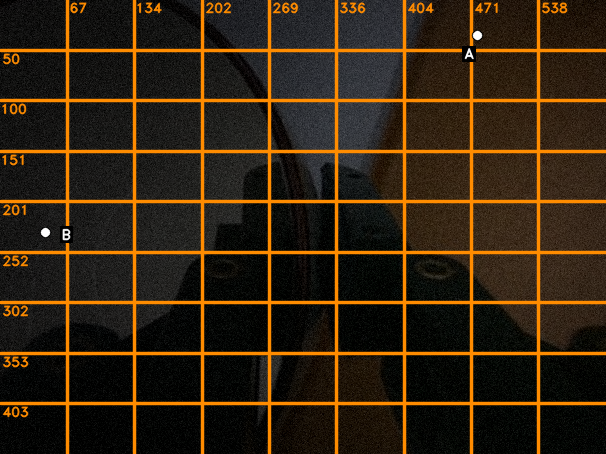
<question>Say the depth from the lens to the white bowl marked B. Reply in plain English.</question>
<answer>Depth: 16.6 centimetres.</answer>
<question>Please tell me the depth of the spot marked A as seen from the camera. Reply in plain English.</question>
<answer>Somewhere near 24.5 centimetres.</answer>
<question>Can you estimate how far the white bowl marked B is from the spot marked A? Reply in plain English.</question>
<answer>23.6 centimetres</answer>
